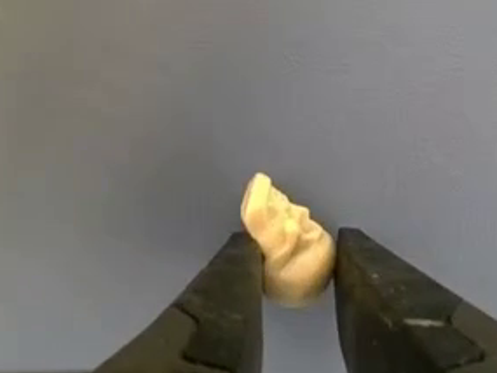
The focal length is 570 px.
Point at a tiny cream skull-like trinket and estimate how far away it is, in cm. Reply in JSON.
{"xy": [283, 234], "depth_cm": 10.2}
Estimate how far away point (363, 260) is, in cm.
9.0
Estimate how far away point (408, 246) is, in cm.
11.3
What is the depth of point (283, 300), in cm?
10.3
